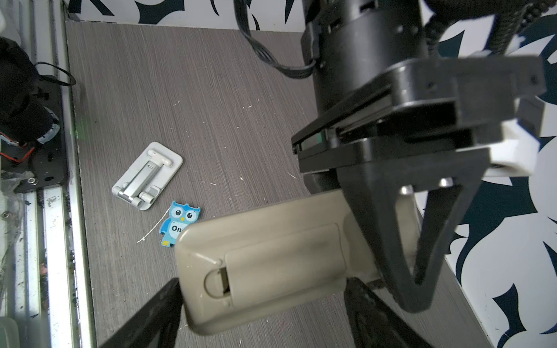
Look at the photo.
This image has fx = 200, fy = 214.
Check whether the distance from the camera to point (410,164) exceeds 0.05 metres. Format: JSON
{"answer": true}
